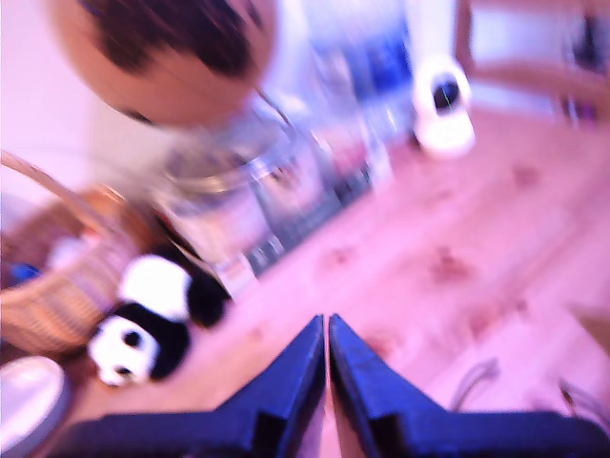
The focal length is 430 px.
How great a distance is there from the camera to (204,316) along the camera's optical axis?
513mm

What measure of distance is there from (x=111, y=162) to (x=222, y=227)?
0.726 feet

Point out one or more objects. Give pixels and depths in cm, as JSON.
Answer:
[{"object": "globe", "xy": [163, 56], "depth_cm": 41.6}, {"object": "panda toy", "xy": [143, 324], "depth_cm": 47.0}, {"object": "wicker basket", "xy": [56, 286], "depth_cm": 47.3}]

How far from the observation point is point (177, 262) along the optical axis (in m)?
0.531

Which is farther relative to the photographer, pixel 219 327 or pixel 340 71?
pixel 340 71

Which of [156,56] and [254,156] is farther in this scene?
[254,156]

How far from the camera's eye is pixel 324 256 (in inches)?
21.91

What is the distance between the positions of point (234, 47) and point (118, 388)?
1.275 ft

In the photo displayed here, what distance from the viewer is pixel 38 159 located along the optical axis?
1.822 ft

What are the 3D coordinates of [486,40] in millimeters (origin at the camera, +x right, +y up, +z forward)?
(338, 374, 837)

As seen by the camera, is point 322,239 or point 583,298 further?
point 322,239

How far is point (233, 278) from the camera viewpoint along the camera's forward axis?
528mm

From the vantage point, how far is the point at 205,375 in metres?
0.464

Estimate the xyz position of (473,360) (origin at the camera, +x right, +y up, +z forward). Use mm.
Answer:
(147, -114, 394)

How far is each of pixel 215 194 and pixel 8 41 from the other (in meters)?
0.292

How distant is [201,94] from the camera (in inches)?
17.60

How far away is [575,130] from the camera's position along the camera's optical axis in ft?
2.014

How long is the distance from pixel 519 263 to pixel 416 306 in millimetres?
120
